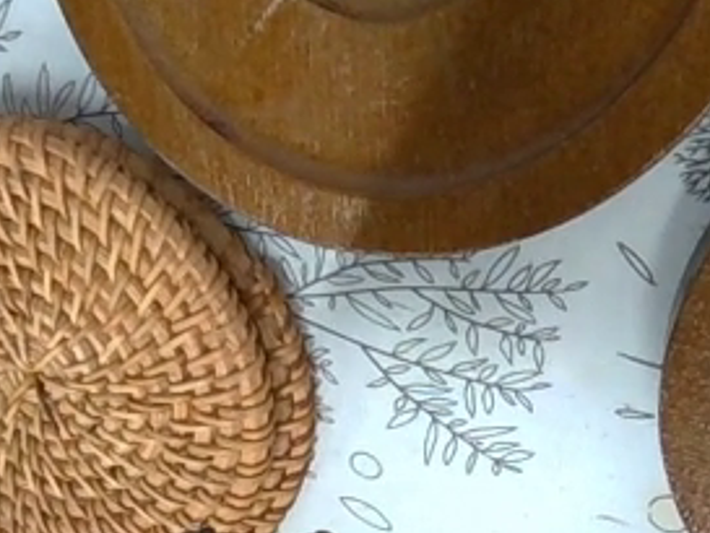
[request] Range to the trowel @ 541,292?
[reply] I can't tell, because I don't see any trowel.
[request] Is point 375,453 nearer the camera than point 87,35, or is it the reverse?
[reply] point 87,35
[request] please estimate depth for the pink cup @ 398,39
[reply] I can't spot any pink cup.
[request] Is there a woven coaster in view?
[reply] yes
[request] Guess how far point 22,157 is from the lens.
[reply] 6.9 inches
